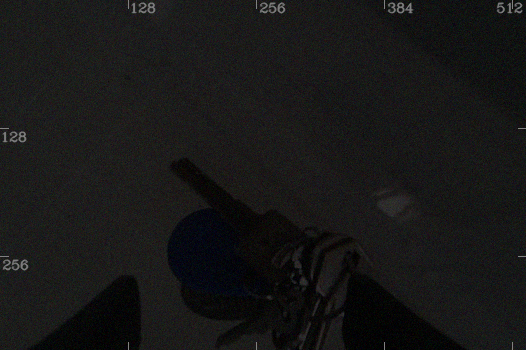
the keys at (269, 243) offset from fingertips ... Right: 9 mm / up: 2 mm / forward: 33 mm.
